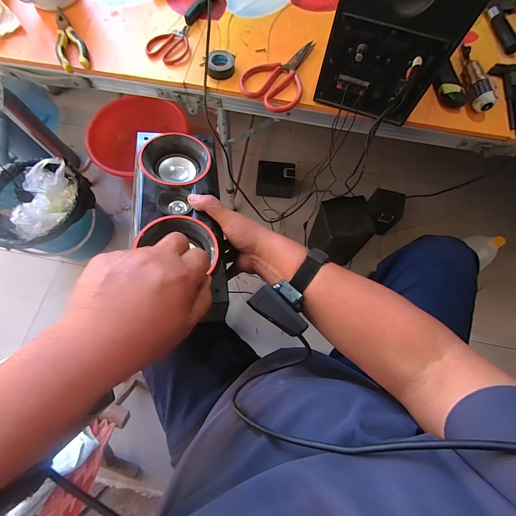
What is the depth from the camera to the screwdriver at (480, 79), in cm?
47.3
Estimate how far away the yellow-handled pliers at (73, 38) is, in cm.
48.6
